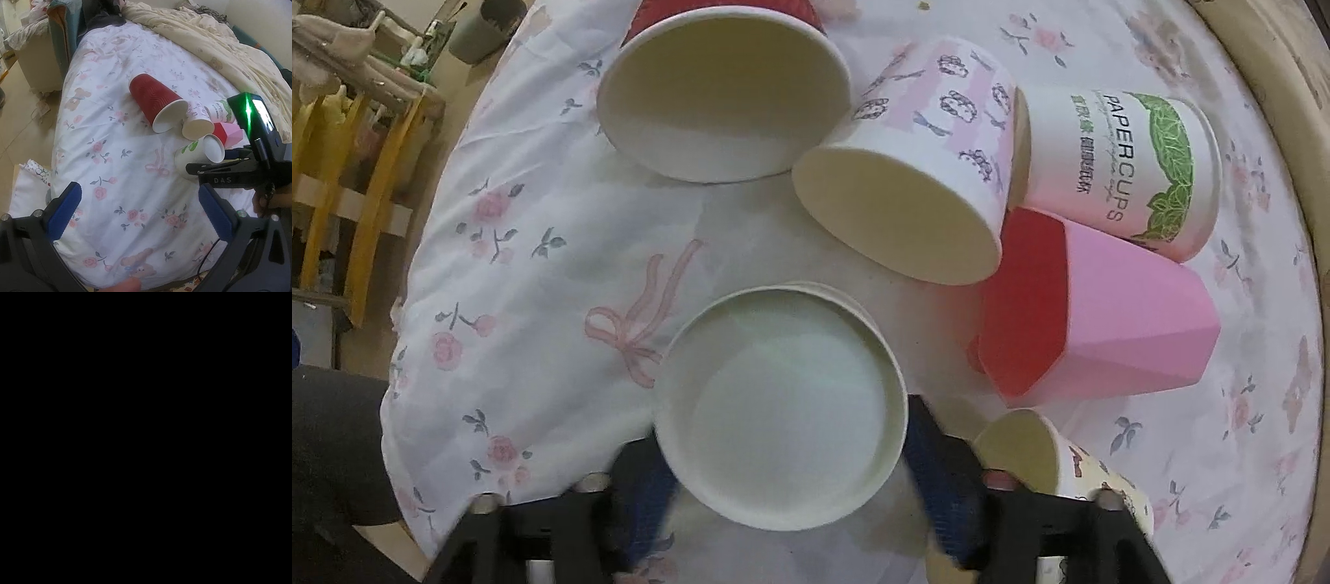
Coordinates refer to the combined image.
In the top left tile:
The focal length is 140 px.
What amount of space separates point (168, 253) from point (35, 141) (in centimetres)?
89.9

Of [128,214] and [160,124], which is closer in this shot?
[128,214]

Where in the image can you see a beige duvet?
(228, 49)

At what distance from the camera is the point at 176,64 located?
16.81 inches

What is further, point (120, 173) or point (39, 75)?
point (39, 75)

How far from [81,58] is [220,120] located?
16.72 inches

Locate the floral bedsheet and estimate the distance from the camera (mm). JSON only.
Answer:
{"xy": [116, 146], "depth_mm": 251}

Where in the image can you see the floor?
(15, 134)

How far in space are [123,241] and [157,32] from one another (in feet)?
2.735

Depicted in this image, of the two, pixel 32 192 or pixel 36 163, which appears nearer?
pixel 32 192

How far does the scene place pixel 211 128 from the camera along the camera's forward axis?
267 mm

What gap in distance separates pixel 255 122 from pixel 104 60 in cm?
40.5

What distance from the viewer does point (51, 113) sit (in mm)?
750

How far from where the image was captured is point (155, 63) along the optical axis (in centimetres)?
39.6

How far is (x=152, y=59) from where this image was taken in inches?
15.82

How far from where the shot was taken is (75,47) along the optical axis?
34.8 cm

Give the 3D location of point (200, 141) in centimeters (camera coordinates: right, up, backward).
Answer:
(8.9, 0.7, -21.8)

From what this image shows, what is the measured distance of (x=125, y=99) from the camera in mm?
306

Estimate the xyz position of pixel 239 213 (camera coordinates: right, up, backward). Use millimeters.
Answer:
(59, -42, -64)

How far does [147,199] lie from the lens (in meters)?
0.222
